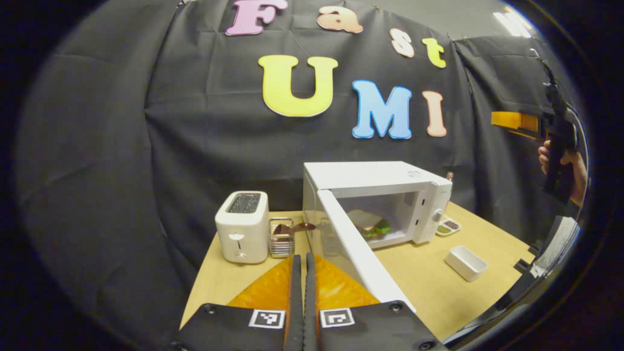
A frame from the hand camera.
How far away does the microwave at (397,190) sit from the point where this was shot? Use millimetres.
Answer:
500 mm from the camera.
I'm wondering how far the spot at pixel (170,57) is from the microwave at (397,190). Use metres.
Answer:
Around 1.050 m, point to point.
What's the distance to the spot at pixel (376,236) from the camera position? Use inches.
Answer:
Approximately 23.5 in.
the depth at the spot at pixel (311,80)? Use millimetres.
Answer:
About 746 mm from the camera.
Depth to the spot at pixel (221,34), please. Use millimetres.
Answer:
About 567 mm.
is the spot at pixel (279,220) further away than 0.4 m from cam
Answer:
yes
